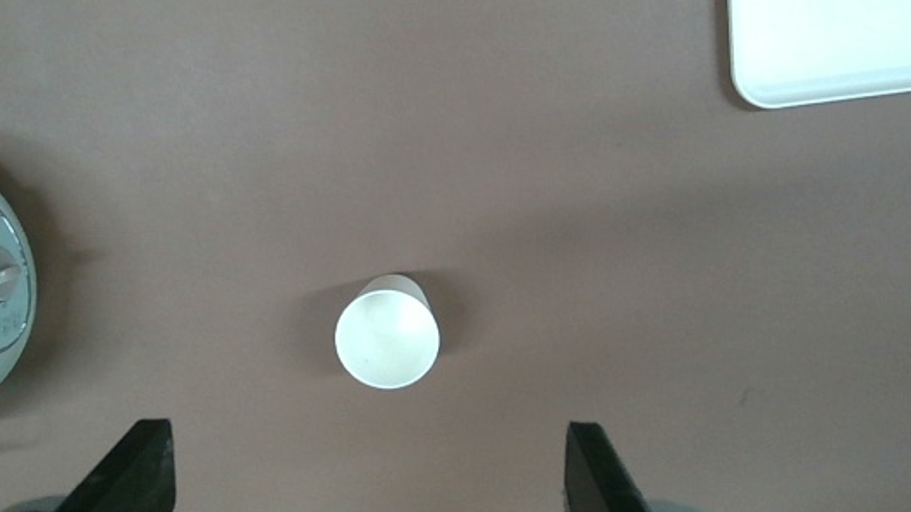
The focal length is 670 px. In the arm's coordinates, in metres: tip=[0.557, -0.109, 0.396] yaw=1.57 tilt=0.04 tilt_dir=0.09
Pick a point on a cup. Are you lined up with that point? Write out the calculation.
Cup: at (389, 335)
Going straight down, the gripper lands at: (397, 221)
Gap right in the picture ~ -0.006 m
Gap up in the picture ~ -0.072 m
Picture right, in the arm's axes = (cos(yaw), sin(yaw)) = (cos(1.57), sin(1.57)) = (0.001, 1.000)
Picture up, in the arm's axes = (-sin(yaw), cos(yaw)) = (-1.000, 0.001)
Move = gap right * picture right + gap up * picture up = -0.006 * (0.001, 1.000) + (-0.072) * (-1.000, 0.001) = (0.072, -0.006) m
New position = tip + move = (0.557, -0.109) + (0.072, -0.006) = (0.629, -0.115) m
Distance to move = sqrt(0.072**2 + (-0.006)**2) = 0.072 m
Lined up (within 0.02 m)? 0.072 >= 0.02, so no
